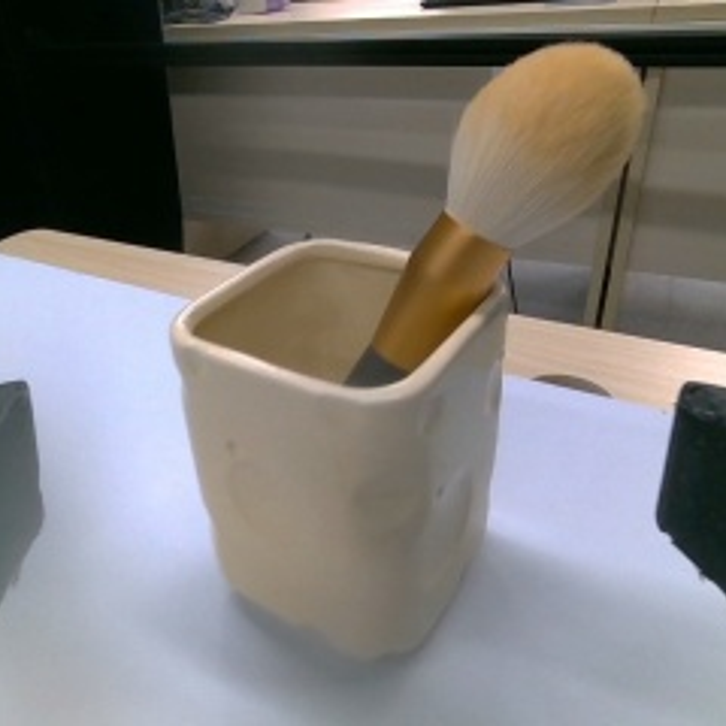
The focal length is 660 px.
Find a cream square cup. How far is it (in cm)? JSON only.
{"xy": [340, 470], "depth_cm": 16.5}
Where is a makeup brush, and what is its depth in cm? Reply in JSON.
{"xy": [546, 134], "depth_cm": 15.2}
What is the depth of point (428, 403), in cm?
15.8
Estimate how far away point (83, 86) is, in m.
1.310
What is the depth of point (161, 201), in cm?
137.3
